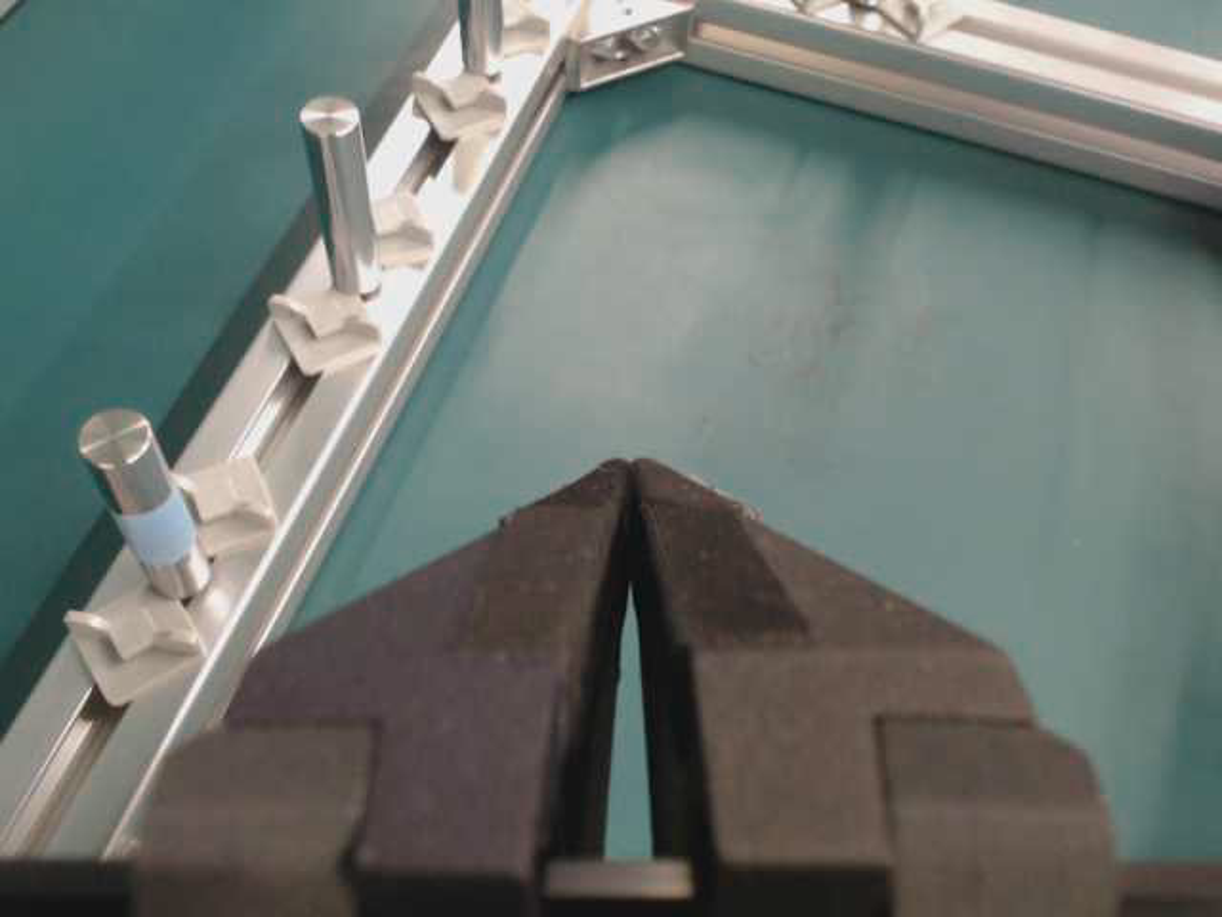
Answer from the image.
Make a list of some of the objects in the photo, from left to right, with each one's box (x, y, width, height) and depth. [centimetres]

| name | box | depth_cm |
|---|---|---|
| aluminum profile rail | [0, 0, 579, 858] | 23.5 |
| metal corner bracket | [0, 0, 1222, 858] | 23.5 |
| silver metal cylinder | [78, 409, 132, 191] | 20.4 |
| silver metal cylinder | [300, 97, 80, 199] | 24.5 |
| aluminum profile rail | [685, 0, 537, 208] | 34.4 |

